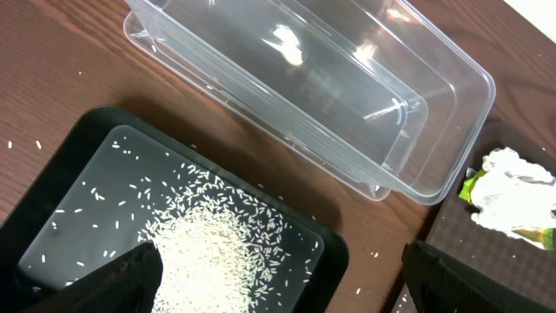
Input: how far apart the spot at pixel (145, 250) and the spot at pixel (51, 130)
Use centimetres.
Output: It comes to 23.9 cm.
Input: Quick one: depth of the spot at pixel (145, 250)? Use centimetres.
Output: 9.3 cm or so.
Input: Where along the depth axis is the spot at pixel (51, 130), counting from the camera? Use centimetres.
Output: It's 25.6 cm away.
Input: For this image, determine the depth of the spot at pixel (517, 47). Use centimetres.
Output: The spot at pixel (517, 47) sits about 38.8 cm away.
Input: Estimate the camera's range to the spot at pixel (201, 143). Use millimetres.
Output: 286 mm, roughly.
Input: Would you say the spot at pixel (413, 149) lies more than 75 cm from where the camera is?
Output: nope
